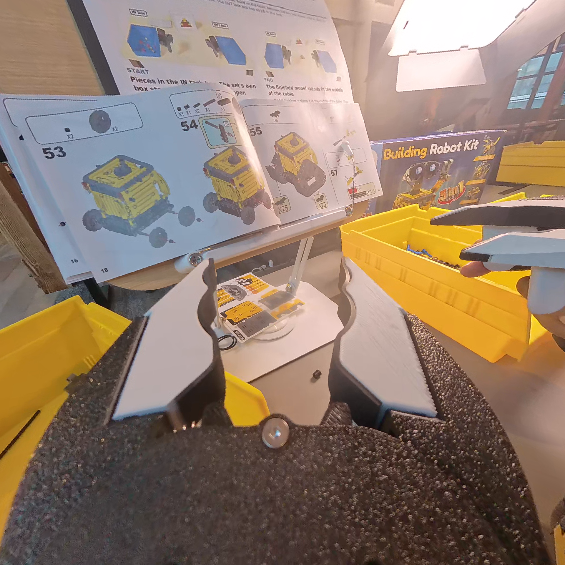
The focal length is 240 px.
The depth at the spot at [12, 552] is 0.040 metres.
Measured from the camera, the spot at [19, 287] is 2.049 metres away.
The real-world distance between the spot at [39, 357] and the spot at [308, 369] is approximately 0.308 metres.
Measured from the camera, the spot at [223, 74] is 0.233 metres away.
The camera's distance to the spot at [179, 192] comes out to 0.195 metres.
The spot at [402, 18] lies at roughly 0.393 metres from the camera.
As far as I can tell, the spot at [39, 357] is 0.266 metres from the camera.
